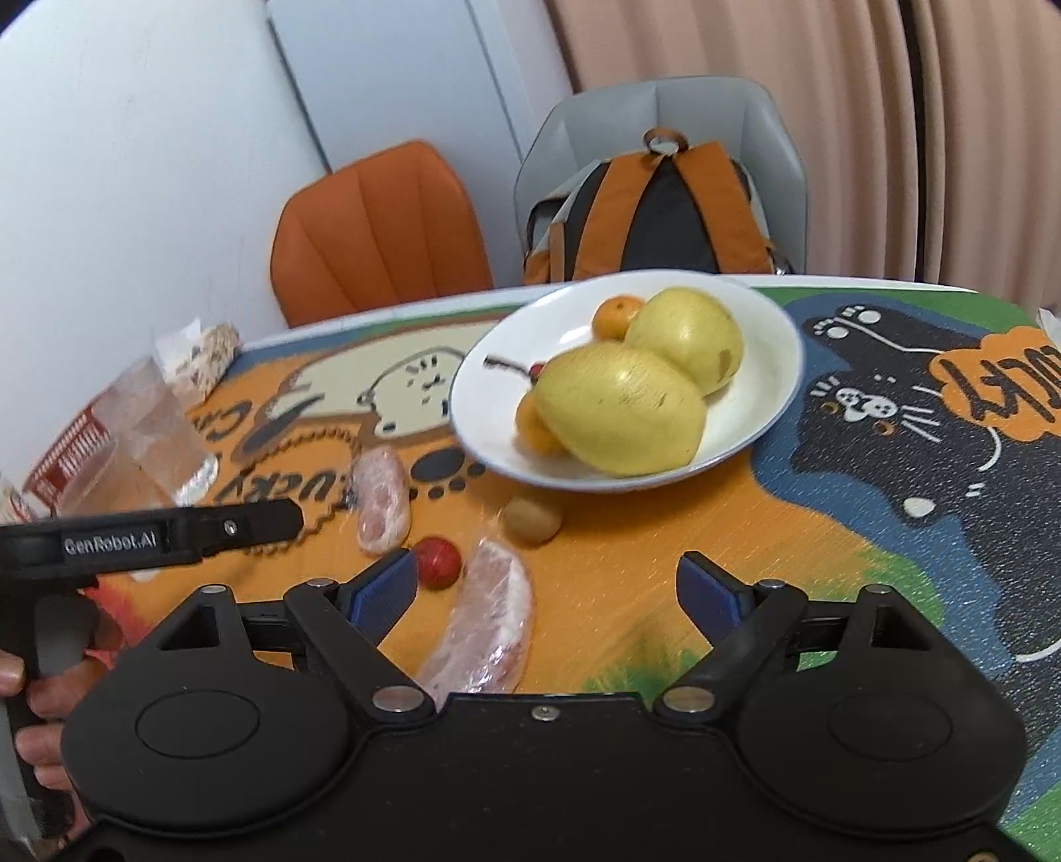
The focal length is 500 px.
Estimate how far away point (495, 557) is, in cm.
22.5
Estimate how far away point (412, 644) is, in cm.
22.1
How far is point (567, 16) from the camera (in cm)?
100.9
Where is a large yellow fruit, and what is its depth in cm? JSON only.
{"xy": [621, 408], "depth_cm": 20.8}
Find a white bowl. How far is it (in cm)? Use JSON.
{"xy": [547, 327], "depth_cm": 35.3}
